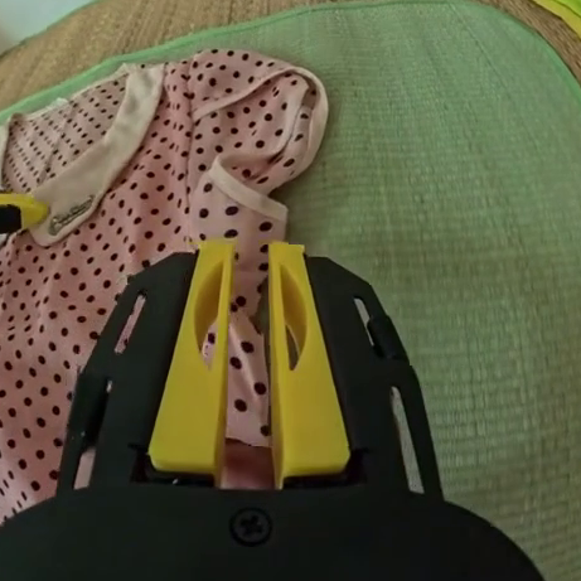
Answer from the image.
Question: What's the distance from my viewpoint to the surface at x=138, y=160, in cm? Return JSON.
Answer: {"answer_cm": 28.9}

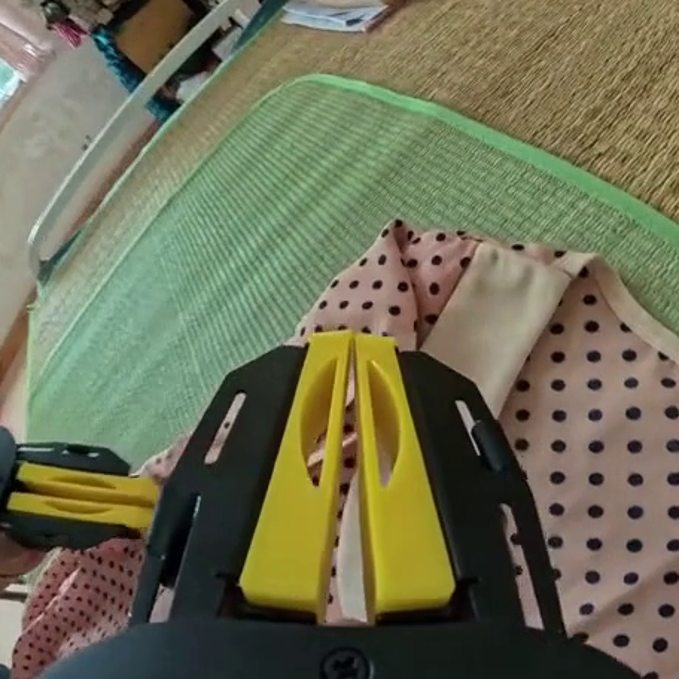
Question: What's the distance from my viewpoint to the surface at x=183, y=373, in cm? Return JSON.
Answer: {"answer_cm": 40.1}

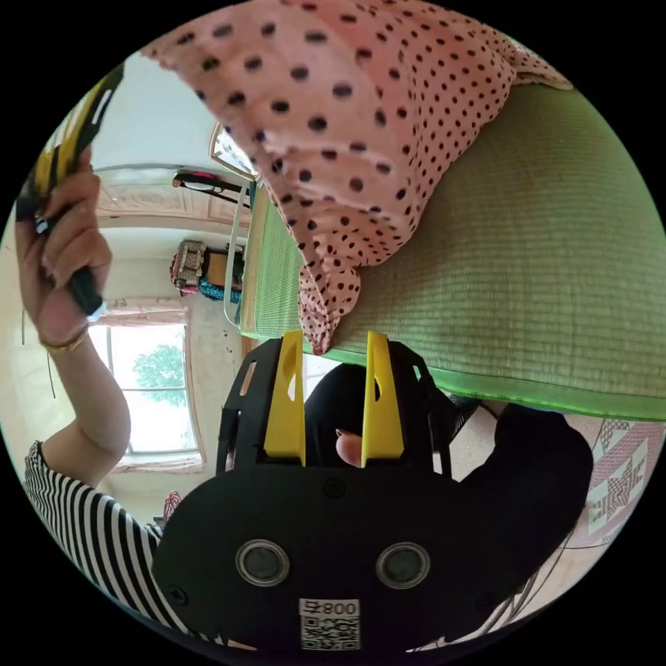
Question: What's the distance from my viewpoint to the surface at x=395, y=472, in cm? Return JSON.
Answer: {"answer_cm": 4.7}

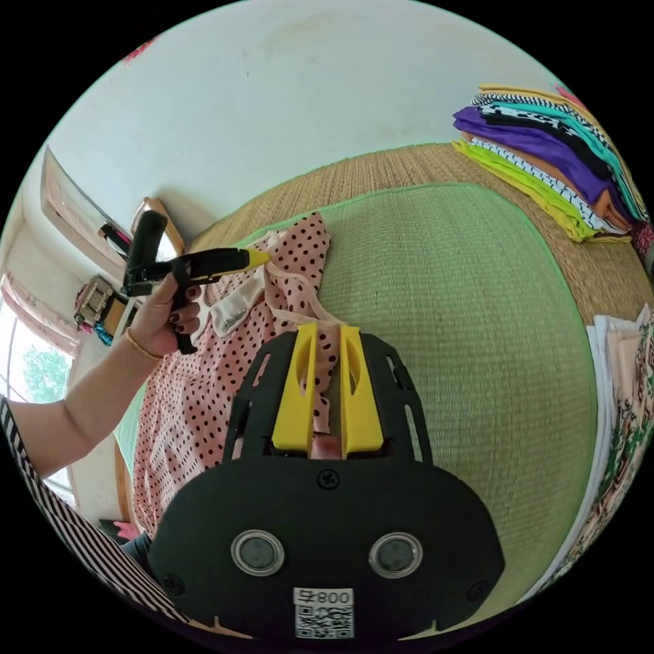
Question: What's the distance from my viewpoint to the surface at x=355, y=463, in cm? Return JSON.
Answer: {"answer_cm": 4.8}

